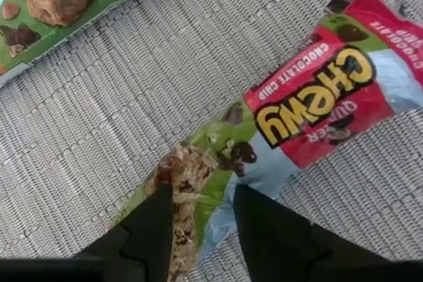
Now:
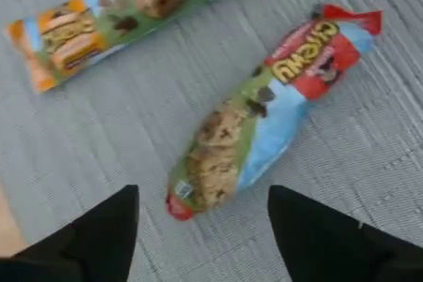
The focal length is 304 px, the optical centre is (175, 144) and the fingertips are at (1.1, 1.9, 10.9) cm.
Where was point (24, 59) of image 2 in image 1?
out of view
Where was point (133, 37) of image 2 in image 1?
[36, 52]
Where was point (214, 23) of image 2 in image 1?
[143, 25]
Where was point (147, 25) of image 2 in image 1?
[51, 36]
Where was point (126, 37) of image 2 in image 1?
[27, 54]
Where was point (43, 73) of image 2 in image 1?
out of view
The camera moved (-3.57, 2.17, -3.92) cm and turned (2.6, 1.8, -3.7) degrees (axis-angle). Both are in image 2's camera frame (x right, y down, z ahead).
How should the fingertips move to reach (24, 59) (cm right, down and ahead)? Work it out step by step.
Same point in image 1: out of view, so can't triangulate
Depth ≈ 17.0 cm
Right of the camera = (x - centre x) × depth / focal length = (24 - 175) × 17.0 / 304 = -8.4 cm
Down from the camera = (y - centre y) × depth / focal length = (59 - 144) × 17.0 / 304 = -4.8 cm
Offset = (right, down, depth) - fingertips = (-8.4, -4.8, 17.0) - (1.1, 1.9, 10.9) = (-9.5, -6.7, 6.1) cm
Between the fingers? no
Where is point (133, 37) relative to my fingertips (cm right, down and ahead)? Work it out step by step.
Same point in image 1: (36, 52)
Lens distortion: small
With the camera's turn undone = (36, 52) rotated by (-2.6, -1.8, 3.7) degrees = (32, 57)
Disparity in x = 32 - 133 = -101 px
Pixels from centre = 32 - 175 = -143 px
Depth = (focal length × move right - pixels from centre × move ahead) / disparity = (304 × (-3.57) - (-143) × (-3.92)) / (-101) = (-1085.28 - 560.56) / (-101) = -1645.84 / (-101) = 16.3 cm
Right of the camera = (x - centre x) × depth / focal length = (133 - 175) × 16.3 / 304 = -2.3 cm
Down from the camera = (y - centre y) × depth / focal length = (37 - 144) × 16.3 / 304 = -5.7 cm
Offset = (right, down, depth) - fingertips = (-2.3, -5.7, 16.3) - (1.1, 1.9, 10.9) = (-3.4, -7.6, 5.4) cm
Between the fingers? no
